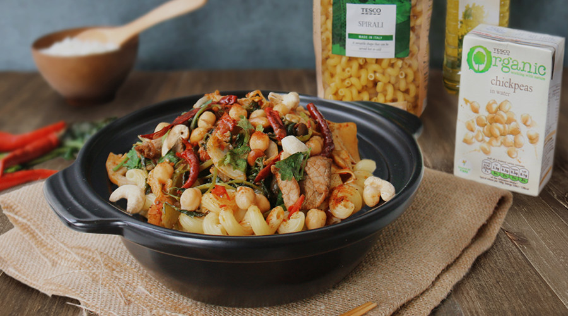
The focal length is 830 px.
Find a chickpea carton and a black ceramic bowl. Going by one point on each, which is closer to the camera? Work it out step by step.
Chickpea carton: pixel (508, 108), depth ≈ 67.7 cm
Black ceramic bowl: pixel (243, 255), depth ≈ 50.5 cm
Depths: 50.5 < 67.7
Closer: black ceramic bowl
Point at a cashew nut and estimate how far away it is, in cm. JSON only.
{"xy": [130, 197], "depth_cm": 57.3}
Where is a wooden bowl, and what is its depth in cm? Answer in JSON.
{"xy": [84, 69], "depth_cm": 90.3}
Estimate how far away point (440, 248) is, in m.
0.633
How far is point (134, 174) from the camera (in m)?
0.608
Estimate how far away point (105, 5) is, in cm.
102.0
